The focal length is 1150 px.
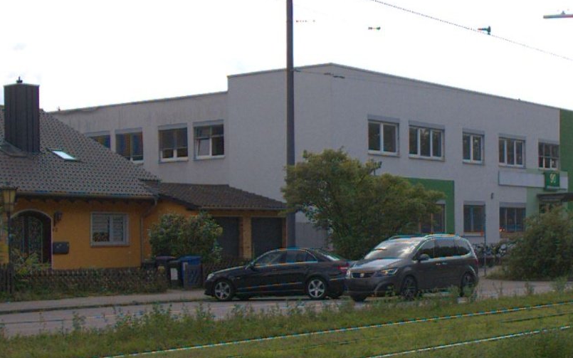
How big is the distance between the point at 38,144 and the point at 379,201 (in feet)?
52.1

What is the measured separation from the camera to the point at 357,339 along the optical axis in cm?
1712

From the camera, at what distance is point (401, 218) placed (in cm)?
3881

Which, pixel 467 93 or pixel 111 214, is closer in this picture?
pixel 111 214

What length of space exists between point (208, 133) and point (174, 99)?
2920mm

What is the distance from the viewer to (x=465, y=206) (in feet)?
206

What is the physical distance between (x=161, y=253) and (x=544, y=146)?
36187mm

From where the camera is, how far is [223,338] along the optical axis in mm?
17524

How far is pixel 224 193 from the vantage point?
5090cm

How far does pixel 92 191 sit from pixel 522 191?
3167 centimetres

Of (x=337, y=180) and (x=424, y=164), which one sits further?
(x=424, y=164)

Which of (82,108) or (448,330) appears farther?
(82,108)

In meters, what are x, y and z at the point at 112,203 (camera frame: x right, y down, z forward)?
(-7.01, 0.94, 46.71)

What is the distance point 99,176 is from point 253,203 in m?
6.45

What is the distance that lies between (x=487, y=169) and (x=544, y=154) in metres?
7.55

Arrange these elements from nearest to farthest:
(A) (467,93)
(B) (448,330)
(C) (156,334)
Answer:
(C) (156,334) → (B) (448,330) → (A) (467,93)

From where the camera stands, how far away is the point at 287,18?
42988 mm

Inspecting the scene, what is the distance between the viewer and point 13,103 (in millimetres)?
47461

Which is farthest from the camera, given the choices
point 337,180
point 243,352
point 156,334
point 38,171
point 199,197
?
point 199,197

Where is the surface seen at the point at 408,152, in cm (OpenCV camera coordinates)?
(626, -127, 5845)

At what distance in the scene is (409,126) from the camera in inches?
2314

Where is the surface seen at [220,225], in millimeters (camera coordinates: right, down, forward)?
(-2294, 1555, 40284)

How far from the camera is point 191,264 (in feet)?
129
